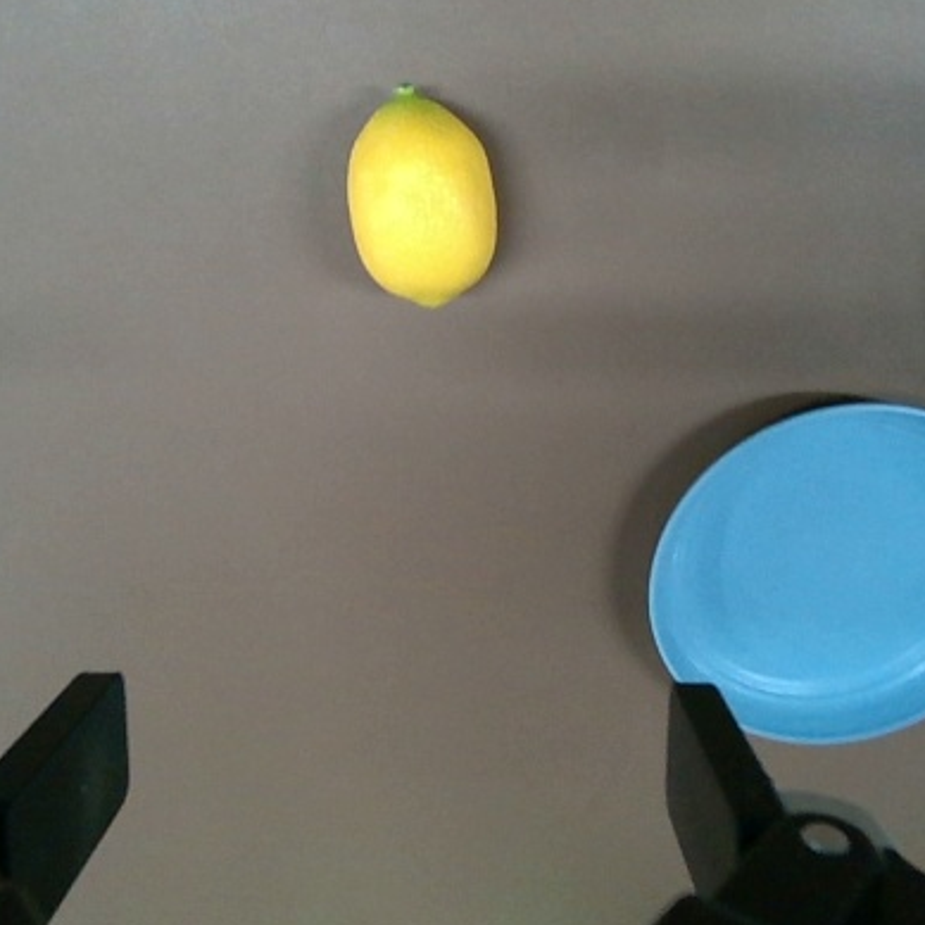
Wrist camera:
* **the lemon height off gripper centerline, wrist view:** up: 12.6 centimeters
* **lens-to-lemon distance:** 36.8 centimeters
